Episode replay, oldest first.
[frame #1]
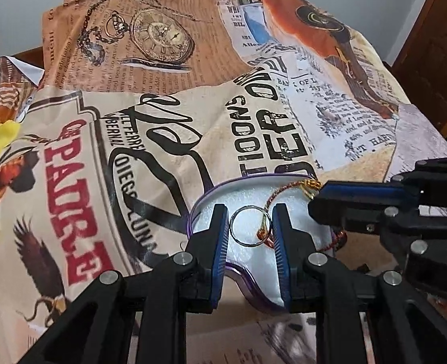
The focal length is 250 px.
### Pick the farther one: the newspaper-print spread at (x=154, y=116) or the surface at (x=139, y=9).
Farther: the surface at (x=139, y=9)

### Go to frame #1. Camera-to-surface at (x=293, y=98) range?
I'd say 0.285 m.

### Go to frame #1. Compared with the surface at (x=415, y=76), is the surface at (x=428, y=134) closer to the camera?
yep

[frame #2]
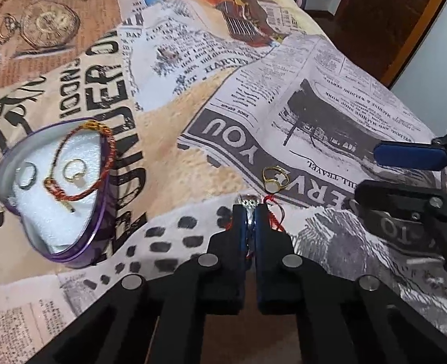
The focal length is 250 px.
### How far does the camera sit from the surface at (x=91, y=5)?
That's 0.374 m.

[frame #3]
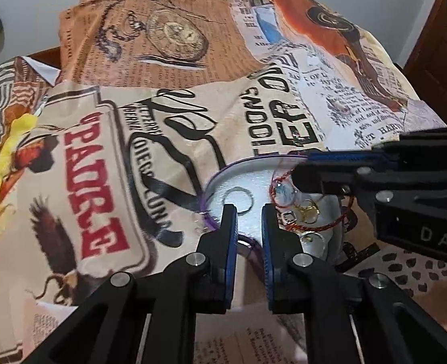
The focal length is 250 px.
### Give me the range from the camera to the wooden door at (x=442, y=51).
Close to 1.128 m.

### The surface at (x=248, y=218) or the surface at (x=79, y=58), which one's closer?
The surface at (x=248, y=218) sits closer.

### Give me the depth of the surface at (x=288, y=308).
The surface at (x=288, y=308) sits about 0.071 m away.

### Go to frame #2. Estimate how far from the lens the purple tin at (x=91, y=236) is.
0.132 m or so.

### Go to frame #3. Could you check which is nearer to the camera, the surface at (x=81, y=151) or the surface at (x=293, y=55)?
The surface at (x=81, y=151) sits closer.

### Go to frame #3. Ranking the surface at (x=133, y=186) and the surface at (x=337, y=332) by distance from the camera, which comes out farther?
The surface at (x=133, y=186), I'd say.

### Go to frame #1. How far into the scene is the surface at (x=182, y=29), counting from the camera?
The camera is 0.421 m from the surface at (x=182, y=29).

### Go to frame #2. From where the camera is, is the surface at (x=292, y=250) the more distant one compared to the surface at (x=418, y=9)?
nope

